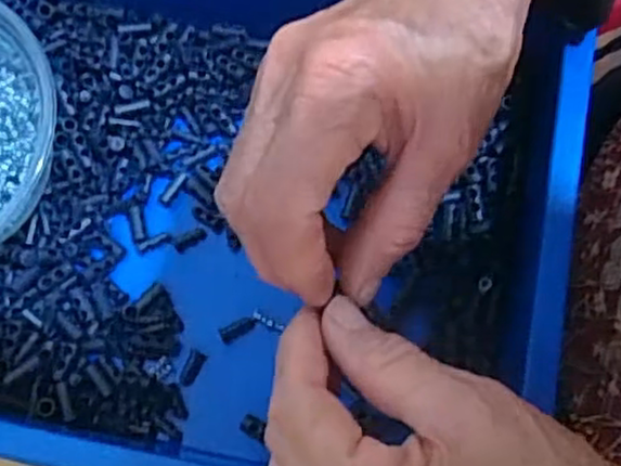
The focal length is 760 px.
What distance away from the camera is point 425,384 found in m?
0.227

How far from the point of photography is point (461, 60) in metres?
0.230

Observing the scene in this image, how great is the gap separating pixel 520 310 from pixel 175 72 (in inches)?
8.27

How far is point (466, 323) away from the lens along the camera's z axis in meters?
0.351

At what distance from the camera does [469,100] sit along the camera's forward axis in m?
0.234

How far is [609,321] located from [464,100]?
185 mm

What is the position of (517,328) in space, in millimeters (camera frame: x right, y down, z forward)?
(96, 44, 348)

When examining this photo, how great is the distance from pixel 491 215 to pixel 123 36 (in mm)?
209

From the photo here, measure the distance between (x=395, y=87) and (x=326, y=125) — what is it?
0.079ft

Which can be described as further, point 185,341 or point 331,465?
point 185,341

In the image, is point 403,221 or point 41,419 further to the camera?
point 41,419

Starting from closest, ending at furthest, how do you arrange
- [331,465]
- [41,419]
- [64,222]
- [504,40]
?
1. [331,465]
2. [504,40]
3. [41,419]
4. [64,222]

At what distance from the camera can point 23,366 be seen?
1.131 feet

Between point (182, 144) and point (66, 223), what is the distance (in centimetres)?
7.0

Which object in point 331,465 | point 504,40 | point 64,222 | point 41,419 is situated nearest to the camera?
point 331,465

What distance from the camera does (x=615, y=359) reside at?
360 millimetres

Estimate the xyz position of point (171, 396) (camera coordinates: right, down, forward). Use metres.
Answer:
(-0.065, 0.076, 0.355)

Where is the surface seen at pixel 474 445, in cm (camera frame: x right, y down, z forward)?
(4.6, 6.0, 21.2)

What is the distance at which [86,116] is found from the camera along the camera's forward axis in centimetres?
38.9

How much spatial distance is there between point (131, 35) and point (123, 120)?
47mm

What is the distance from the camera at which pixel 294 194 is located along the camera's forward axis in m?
0.214

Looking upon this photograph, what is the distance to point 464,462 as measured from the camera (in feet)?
0.683

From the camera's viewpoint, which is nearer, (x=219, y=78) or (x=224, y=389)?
(x=224, y=389)
